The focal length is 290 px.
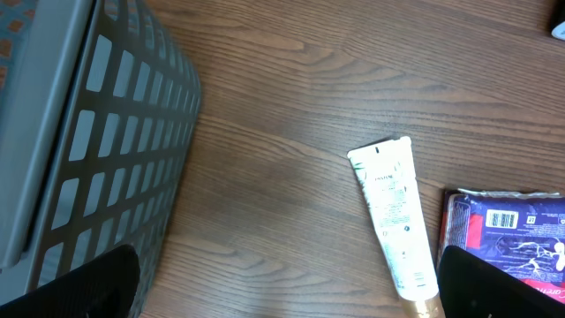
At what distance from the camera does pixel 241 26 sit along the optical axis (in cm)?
36.5

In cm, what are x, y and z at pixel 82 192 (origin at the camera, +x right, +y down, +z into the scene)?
(-11.1, 1.8, 15.7)

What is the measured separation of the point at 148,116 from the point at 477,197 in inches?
14.13

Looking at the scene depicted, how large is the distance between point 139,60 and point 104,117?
4.4cm

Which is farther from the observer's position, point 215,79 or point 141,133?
point 215,79

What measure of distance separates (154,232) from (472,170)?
391 mm

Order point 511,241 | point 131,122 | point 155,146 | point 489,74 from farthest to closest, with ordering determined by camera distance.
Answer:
point 489,74
point 511,241
point 155,146
point 131,122

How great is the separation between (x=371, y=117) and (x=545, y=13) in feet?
0.792

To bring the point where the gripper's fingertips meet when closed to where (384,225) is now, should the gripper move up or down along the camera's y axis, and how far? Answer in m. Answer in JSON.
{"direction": "down", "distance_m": 0.044}

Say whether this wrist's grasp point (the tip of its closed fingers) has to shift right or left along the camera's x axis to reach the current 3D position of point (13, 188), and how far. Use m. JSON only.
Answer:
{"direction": "left", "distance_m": 0.104}

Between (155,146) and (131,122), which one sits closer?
(131,122)

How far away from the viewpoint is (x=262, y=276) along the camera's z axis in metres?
0.387

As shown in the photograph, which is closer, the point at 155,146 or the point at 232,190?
the point at 155,146

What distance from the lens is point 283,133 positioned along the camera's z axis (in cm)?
37.2

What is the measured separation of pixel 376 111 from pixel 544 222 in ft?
0.709

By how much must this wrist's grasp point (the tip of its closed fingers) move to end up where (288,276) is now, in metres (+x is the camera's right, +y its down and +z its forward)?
(0.007, 0.122, 0.290)

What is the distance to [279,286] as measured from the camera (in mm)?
386

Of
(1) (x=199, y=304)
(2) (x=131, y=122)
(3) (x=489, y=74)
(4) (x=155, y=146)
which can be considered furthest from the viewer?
(1) (x=199, y=304)

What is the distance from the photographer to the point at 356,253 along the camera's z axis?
1.239 feet

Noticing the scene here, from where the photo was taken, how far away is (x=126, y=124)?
18.2 cm

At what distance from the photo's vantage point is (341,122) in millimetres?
367

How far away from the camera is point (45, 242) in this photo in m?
0.131

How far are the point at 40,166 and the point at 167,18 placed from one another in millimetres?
320

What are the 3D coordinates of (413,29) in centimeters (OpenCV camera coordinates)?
(16.2, -16.3, 35.5)

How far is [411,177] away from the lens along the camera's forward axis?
1.089ft

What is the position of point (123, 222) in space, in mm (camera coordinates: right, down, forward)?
(-122, 47, 217)

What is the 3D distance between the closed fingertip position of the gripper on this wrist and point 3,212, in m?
0.110
